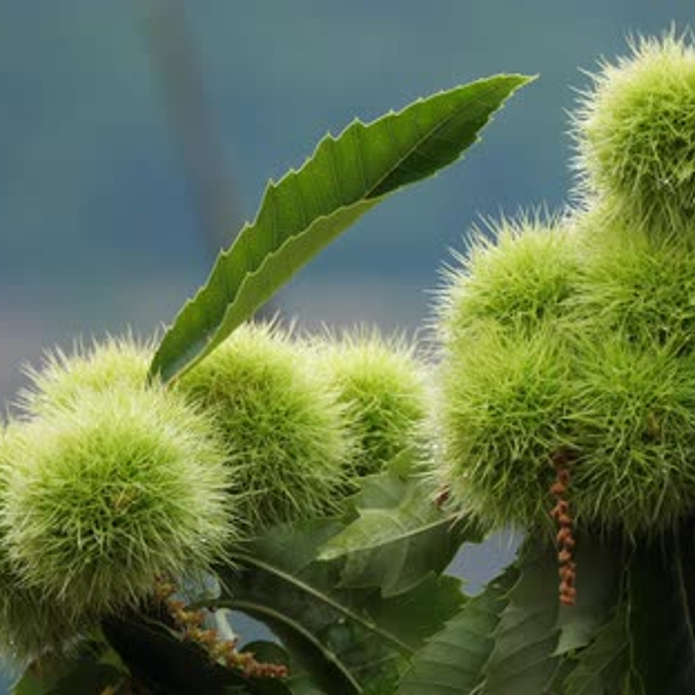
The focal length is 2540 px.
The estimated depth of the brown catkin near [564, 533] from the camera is twenty-five inches.
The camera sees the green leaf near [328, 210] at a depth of twenty-seven inches.
